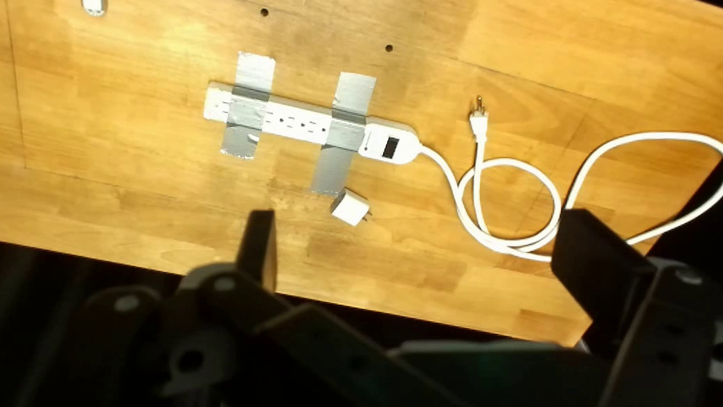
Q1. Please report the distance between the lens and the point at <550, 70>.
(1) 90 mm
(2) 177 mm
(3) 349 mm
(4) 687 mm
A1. (4)

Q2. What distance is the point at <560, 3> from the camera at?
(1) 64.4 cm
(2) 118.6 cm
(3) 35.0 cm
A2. (1)

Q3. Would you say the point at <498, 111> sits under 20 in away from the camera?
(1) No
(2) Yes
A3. (1)

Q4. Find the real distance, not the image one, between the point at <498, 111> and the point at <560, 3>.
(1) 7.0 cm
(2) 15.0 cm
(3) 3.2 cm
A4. (2)

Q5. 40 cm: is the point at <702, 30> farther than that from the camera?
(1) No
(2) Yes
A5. (2)

